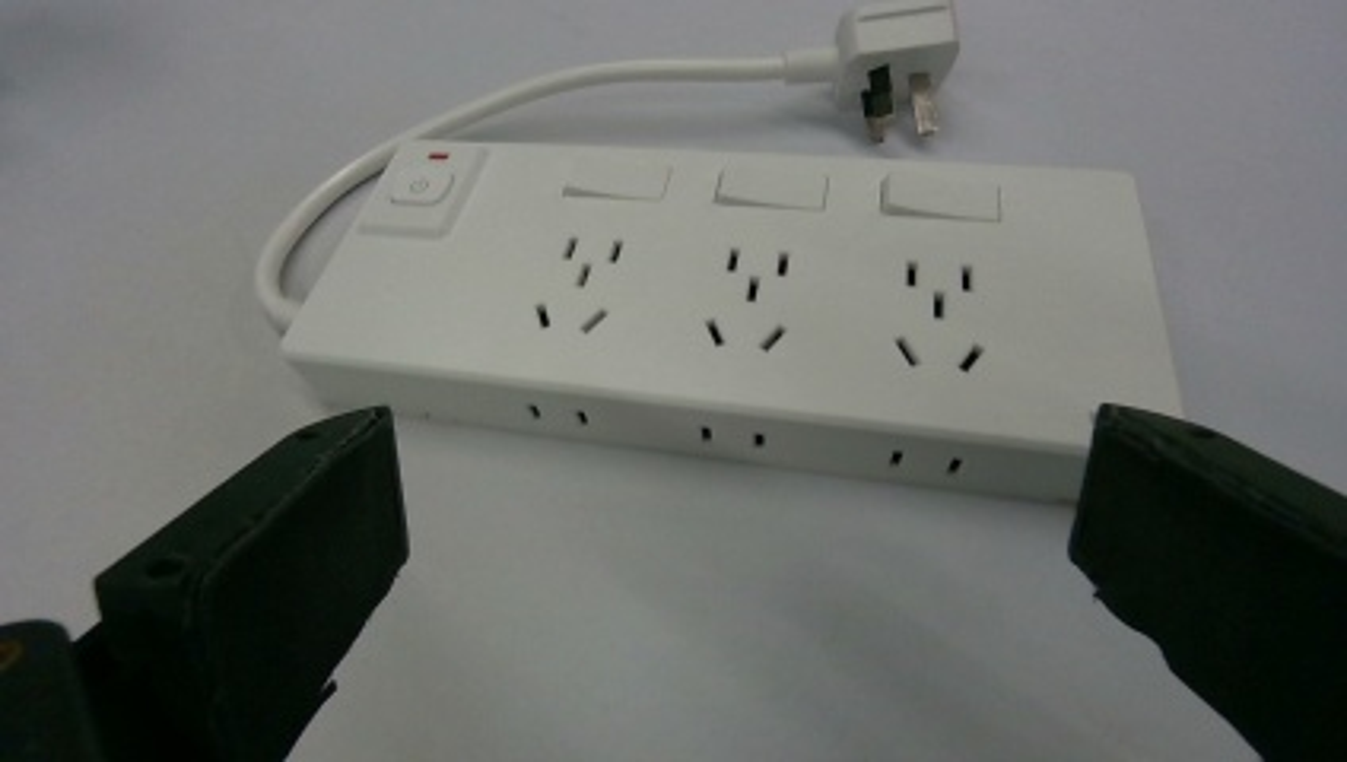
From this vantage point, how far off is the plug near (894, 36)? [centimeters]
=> Approximately 21.0 centimeters
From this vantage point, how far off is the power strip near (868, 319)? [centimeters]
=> Approximately 16.4 centimeters
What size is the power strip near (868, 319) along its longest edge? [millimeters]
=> Approximately 213 millimeters
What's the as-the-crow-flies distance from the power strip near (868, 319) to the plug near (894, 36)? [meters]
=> Approximately 0.104 meters
